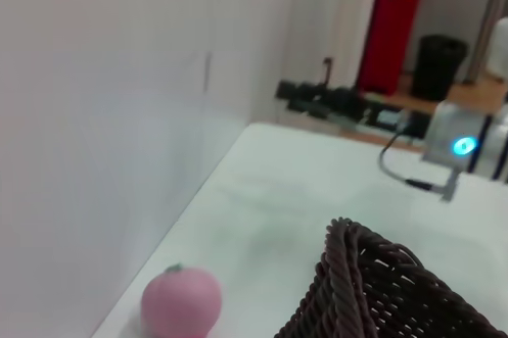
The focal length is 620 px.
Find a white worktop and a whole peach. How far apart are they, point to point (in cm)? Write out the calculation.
White worktop: at (270, 221), depth ≈ 65.5 cm
Whole peach: at (183, 305), depth ≈ 47.3 cm
Offset across the image ≈ 10.1 cm
Depth offset = 65.5 - 47.3 = 18.2 cm
Straight-line distance = √(offset across the image² + depth offset²) = √(10.1² + 18.2²) = 20.8 cm
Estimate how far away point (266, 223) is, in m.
0.651
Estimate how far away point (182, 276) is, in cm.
47.1
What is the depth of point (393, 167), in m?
0.777
